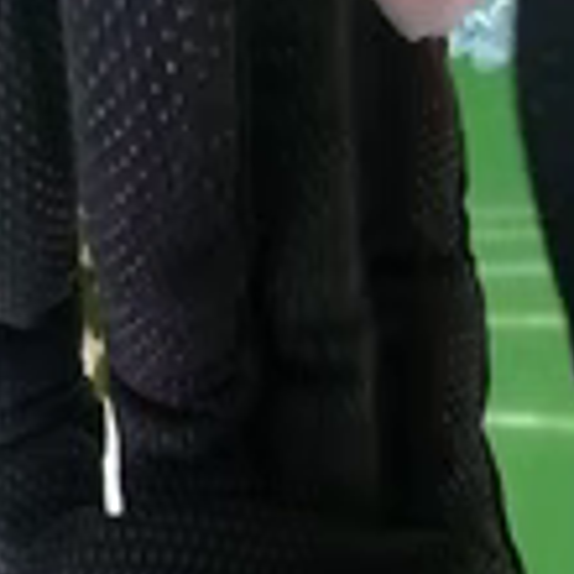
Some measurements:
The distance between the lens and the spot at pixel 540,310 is 115.1 centimetres.
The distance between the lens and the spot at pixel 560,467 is 116.9 centimetres.
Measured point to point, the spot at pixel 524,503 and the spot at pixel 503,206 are 32.9 centimetres apart.
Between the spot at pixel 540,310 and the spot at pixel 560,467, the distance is 17.2 centimetres.
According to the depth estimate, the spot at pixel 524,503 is 120.0 centimetres from the camera.
